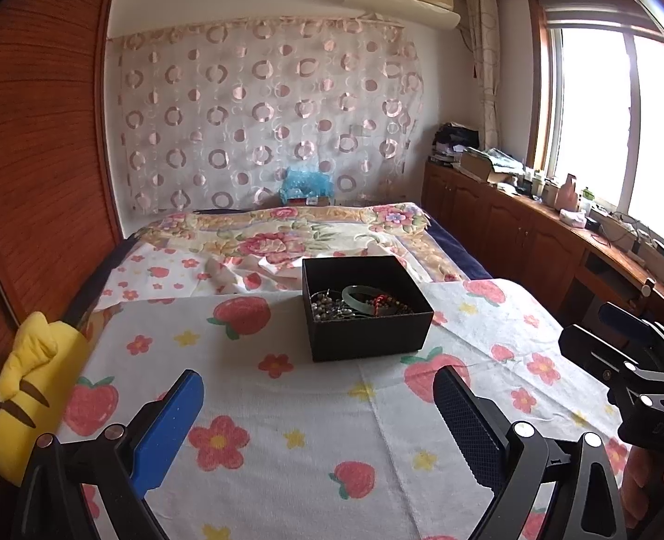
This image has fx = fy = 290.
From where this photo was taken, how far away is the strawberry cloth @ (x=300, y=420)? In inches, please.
9.0
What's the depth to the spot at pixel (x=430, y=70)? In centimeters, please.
177.5
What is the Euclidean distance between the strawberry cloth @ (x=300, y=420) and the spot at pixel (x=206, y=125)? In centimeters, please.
203.2
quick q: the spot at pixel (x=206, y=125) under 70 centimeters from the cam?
No.
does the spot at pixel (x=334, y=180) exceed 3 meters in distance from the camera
No.
